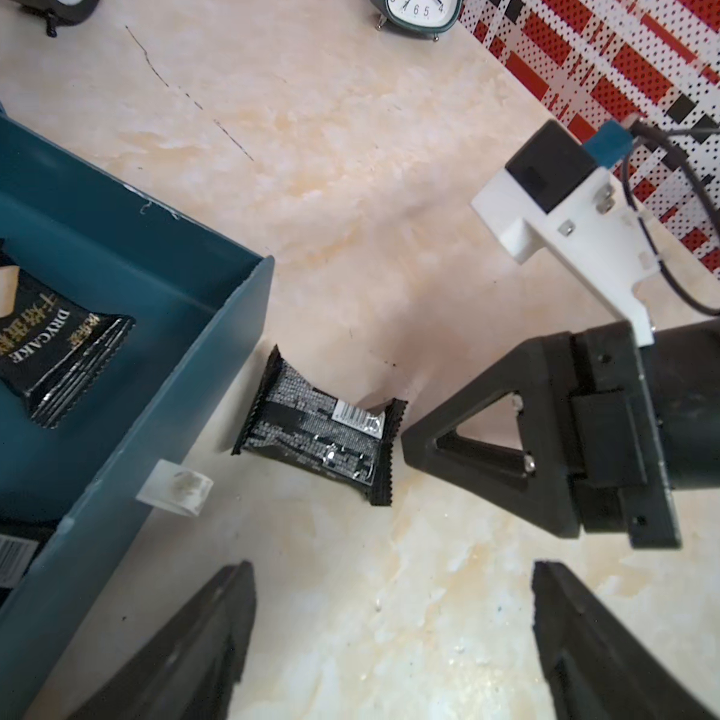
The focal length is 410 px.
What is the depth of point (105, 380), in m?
0.192
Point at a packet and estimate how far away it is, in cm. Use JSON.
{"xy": [302, 428], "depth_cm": 19.4}
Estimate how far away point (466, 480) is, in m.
0.173
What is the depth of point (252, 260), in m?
0.181
